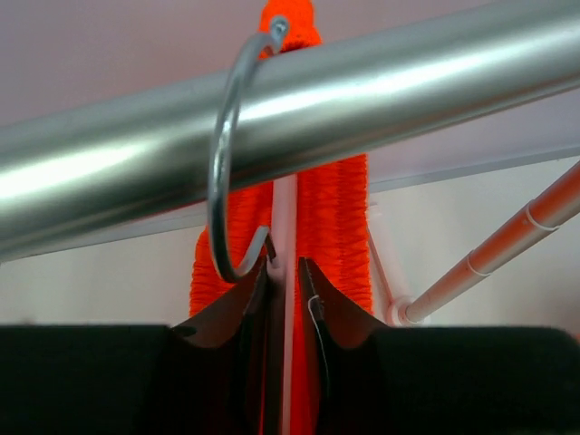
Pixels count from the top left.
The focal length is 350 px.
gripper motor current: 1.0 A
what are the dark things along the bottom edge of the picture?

the black gripper's fingers

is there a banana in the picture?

no, there isn't

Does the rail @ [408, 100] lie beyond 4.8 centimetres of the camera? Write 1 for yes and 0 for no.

1

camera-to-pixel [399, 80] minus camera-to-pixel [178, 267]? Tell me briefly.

-46.3 centimetres, approximately.

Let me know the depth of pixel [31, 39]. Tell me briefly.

The depth is 29.7 centimetres.

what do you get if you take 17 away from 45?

28

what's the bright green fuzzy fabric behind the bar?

the fuzzy fabric is actually bright orange-red, not green.

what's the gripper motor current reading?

1.0 A

